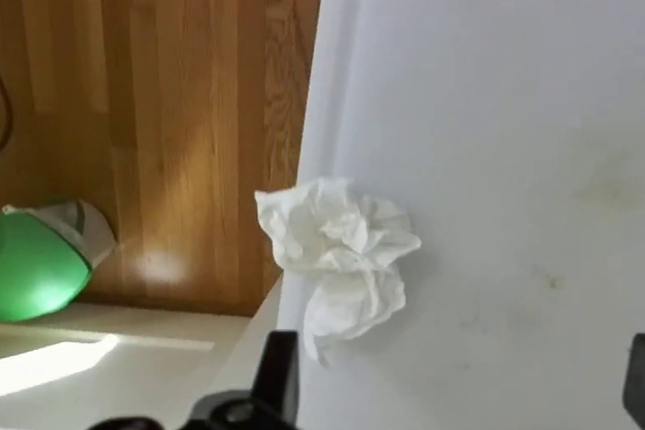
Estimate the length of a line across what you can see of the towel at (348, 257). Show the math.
Physical span ≈ 9.7 cm
Opposite edges: (319, 178), (375, 326)
Apparent span = sqrt((375 - 319)^2 + (326 - 178)^2) = 158 px
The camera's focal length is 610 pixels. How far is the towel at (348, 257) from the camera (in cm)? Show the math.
Distance from the camera = focal length * physical span / apparent span = 610 * 9.7 / 158 = 37.4 cm
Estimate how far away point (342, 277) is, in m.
0.377
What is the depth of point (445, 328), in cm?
38.3
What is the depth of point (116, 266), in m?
1.511
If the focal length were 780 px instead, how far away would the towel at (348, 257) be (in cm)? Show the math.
Distance from the camera = focal length * physical span / apparent span = 780 * 9.7 / 158 = 47.9 cm
